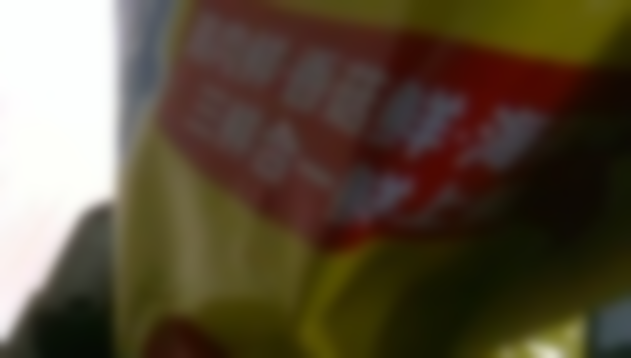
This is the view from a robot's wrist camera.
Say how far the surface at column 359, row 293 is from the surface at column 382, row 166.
12mm
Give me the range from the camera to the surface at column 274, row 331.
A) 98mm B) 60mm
B)
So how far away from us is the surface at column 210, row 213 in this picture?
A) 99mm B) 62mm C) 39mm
B)
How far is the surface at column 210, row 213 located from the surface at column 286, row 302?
11mm
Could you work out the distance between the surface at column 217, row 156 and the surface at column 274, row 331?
16mm
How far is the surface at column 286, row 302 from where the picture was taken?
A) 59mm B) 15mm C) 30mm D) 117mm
A)
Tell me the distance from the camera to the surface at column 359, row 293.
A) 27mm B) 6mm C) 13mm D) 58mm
D)
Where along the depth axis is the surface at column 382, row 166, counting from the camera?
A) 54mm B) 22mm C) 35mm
A)
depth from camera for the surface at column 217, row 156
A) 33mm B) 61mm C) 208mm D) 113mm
B)
